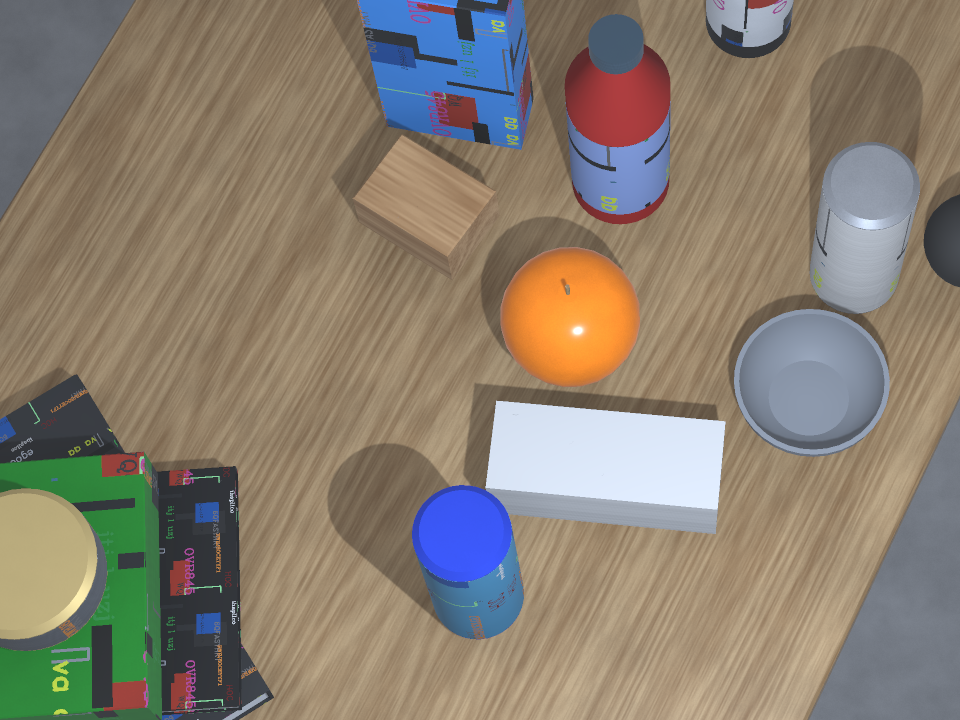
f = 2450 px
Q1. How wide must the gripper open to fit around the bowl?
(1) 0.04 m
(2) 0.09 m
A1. 2

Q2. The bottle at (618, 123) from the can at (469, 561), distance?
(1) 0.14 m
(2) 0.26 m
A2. 2

